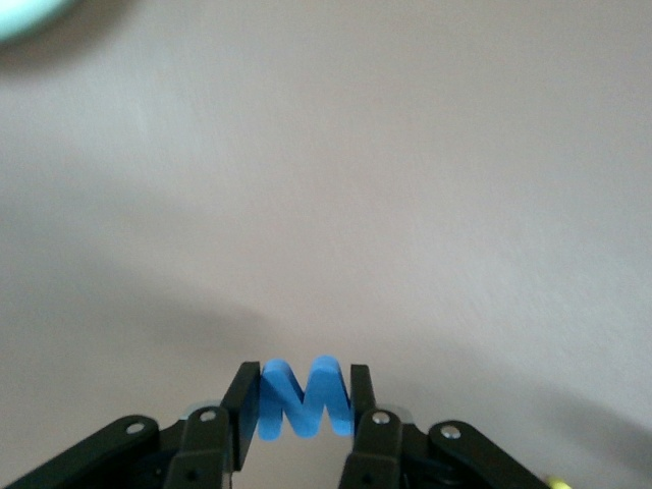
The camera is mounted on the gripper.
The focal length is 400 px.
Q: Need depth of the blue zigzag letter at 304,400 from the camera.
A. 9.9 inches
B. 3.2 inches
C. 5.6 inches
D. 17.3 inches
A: C
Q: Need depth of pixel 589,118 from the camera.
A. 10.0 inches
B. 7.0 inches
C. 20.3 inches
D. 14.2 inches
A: A
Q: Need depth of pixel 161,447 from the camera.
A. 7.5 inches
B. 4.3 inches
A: B
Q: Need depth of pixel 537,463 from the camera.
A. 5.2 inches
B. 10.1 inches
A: B
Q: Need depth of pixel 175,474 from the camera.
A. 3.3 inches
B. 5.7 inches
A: A
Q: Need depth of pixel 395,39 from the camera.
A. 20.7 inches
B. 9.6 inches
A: B
